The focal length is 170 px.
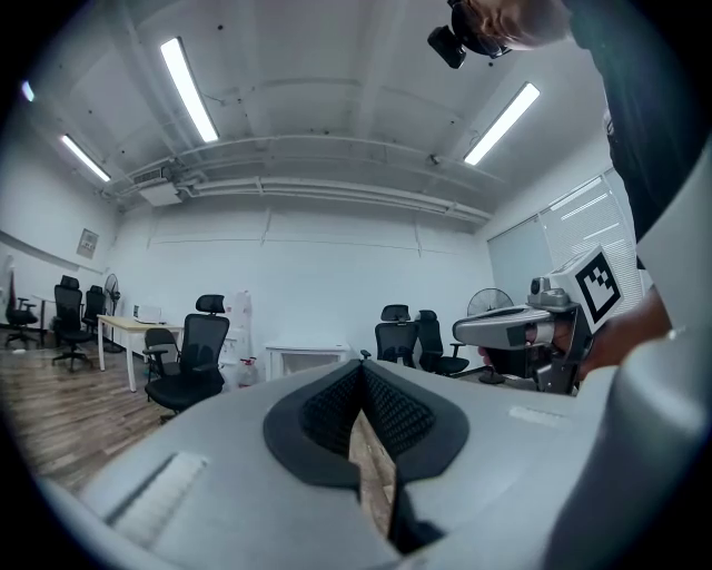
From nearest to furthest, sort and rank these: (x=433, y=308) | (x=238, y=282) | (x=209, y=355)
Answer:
(x=209, y=355), (x=238, y=282), (x=433, y=308)

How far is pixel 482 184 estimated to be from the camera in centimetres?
237.0

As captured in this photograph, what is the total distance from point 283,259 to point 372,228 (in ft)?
4.532

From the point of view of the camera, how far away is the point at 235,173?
212.0 centimetres

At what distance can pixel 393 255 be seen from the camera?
8.055ft

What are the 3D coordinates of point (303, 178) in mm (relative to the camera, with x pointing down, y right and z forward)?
(-1298, -650, 1850)

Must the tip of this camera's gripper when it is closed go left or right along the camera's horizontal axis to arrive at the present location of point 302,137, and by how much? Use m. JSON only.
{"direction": "left", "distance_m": 0.581}

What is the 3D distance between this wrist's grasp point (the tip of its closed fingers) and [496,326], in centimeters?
13.6

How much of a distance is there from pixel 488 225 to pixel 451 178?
1.077 m

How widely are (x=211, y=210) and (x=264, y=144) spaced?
1361mm

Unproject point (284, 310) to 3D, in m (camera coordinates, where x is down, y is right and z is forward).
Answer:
(0.351, -0.919, 2.064)

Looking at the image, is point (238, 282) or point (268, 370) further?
point (238, 282)

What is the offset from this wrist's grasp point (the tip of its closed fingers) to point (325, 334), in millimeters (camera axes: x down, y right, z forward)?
(609, -394, 1977)

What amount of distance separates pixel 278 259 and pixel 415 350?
88.26 inches

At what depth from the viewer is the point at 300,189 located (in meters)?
1.978

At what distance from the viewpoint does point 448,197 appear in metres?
2.614

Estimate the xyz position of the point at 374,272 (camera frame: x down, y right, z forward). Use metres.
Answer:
(-0.151, 0.265, 2.352)

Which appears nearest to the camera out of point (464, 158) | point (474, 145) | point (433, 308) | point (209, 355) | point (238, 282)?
point (209, 355)

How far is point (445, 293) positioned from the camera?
8.094 feet

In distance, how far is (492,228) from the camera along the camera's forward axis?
2.382 m

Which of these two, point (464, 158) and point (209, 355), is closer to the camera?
point (209, 355)

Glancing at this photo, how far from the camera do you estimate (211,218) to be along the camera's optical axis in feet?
6.969

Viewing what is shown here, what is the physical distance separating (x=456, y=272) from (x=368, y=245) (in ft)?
5.118

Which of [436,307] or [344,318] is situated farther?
[436,307]

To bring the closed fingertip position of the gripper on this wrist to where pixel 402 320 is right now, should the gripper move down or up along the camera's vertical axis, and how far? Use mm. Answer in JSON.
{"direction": "down", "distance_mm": 314}

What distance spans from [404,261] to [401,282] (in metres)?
0.339

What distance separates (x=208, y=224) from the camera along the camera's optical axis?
6.878 ft
